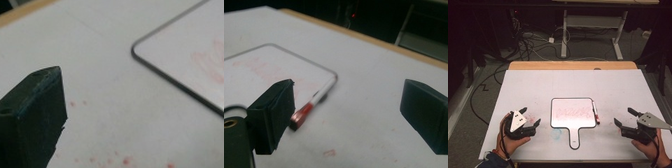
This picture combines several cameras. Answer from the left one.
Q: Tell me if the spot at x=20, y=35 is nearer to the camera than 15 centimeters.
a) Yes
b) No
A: b) No
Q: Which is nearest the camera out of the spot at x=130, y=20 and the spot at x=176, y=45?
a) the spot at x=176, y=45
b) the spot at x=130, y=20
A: a) the spot at x=176, y=45
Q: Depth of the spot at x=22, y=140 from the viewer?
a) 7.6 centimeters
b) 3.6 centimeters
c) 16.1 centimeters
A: a) 7.6 centimeters
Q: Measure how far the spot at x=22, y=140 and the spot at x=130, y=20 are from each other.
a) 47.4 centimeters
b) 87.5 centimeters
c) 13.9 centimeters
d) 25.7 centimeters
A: d) 25.7 centimeters
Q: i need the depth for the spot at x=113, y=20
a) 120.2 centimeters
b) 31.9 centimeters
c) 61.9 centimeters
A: b) 31.9 centimeters
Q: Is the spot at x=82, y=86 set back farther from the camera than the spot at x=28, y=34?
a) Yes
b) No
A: b) No
